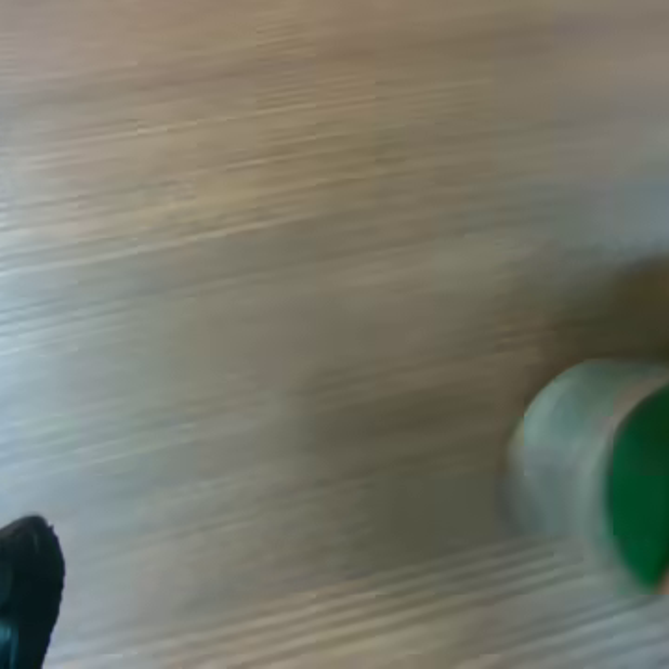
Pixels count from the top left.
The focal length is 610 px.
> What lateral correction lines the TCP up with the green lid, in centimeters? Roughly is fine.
Right 7 centimetres.
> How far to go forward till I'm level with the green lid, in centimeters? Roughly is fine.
Around 4 centimetres.
